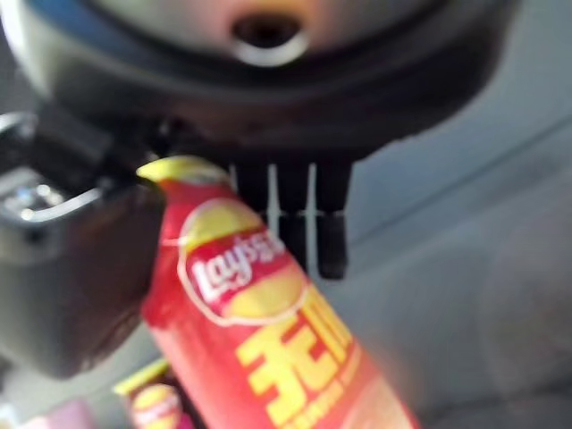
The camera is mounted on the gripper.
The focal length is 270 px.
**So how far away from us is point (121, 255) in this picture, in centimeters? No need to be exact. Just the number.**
7

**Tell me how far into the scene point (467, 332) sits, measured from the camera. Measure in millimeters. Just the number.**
282

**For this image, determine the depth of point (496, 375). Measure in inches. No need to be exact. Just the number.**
11

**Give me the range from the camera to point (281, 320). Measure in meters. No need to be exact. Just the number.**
0.08

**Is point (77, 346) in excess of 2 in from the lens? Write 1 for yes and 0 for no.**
1

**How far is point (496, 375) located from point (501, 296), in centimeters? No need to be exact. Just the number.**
8

